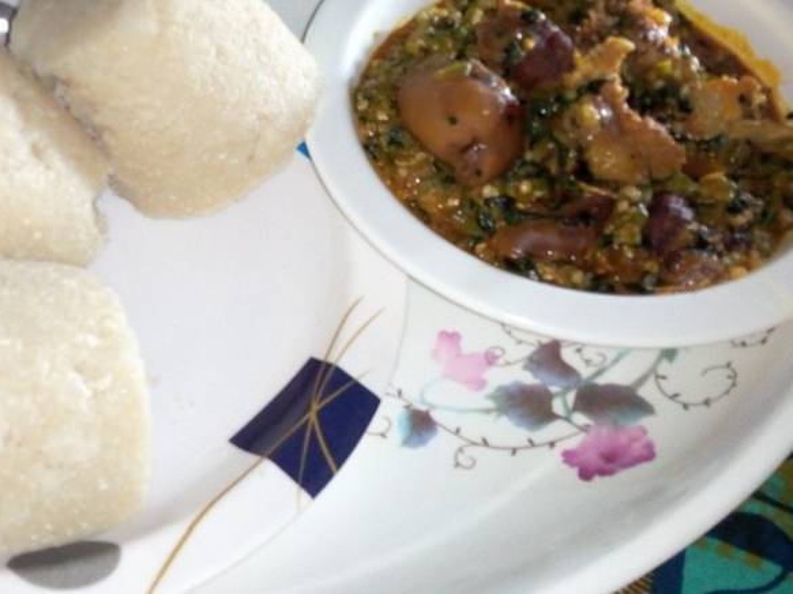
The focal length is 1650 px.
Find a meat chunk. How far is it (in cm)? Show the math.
Location: (462, 117)
Endpoints: (412, 68), (510, 164)
Apparent span = √((510 - 412)² + (164 - 68)²) = 137 px
Real span ≈ 4.0 cm
Depth = focal length × real span / apparent span = 1650 × 4.0 / 137 = 48.2 cm
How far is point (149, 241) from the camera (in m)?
0.471
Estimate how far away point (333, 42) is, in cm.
50.2
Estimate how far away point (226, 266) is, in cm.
46.6
